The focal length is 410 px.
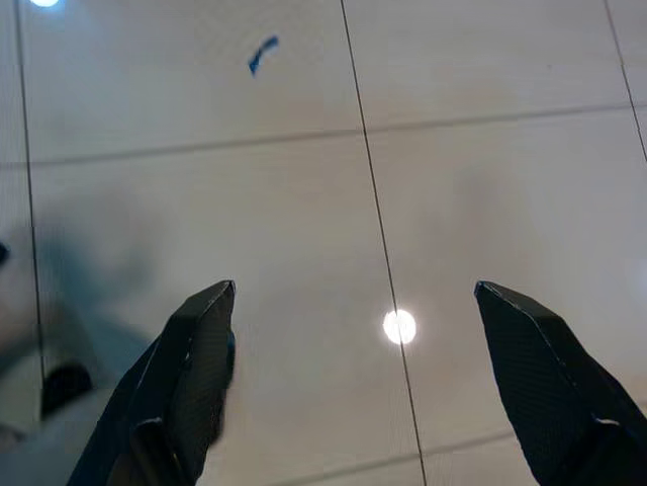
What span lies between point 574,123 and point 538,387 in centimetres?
91.5

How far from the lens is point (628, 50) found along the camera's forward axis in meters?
0.862

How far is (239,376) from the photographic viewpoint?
24.59 inches

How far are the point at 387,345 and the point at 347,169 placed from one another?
0.306 metres

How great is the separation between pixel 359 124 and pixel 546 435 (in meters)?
0.687

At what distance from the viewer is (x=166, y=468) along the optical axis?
7.3 cm

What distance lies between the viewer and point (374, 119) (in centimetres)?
73.1

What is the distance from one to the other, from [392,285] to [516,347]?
0.602 m

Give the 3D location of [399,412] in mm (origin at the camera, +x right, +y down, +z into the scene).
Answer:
(124, 283, 656)

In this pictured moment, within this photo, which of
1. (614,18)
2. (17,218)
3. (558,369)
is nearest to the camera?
(558,369)

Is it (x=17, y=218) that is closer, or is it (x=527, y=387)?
(x=527, y=387)

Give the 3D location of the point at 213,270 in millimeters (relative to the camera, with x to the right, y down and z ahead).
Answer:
(-176, 53, 651)

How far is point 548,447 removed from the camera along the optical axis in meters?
0.080

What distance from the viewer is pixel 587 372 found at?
74 mm

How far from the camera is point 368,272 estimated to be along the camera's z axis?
0.686 meters

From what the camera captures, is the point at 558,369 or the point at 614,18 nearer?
the point at 558,369

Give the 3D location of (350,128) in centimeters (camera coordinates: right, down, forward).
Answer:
(4.7, -19.4, 71.8)

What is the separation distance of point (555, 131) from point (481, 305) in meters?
0.855

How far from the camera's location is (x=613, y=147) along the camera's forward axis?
832mm

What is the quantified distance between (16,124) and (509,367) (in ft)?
2.506

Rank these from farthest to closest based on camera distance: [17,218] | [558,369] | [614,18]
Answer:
[614,18] > [17,218] > [558,369]

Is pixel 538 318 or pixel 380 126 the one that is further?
pixel 380 126

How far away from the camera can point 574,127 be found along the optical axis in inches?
32.39
